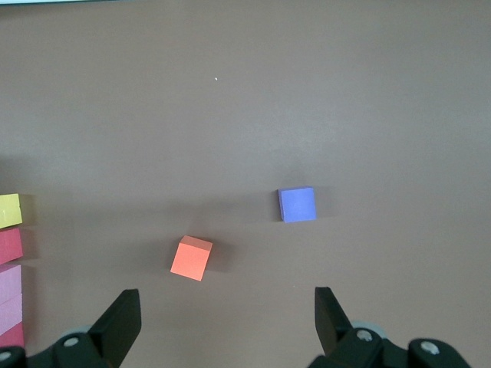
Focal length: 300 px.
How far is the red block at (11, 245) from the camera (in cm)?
58.1
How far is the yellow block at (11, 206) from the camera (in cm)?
61.0
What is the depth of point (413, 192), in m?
0.60
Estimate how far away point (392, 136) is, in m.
0.59
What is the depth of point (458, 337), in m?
0.62
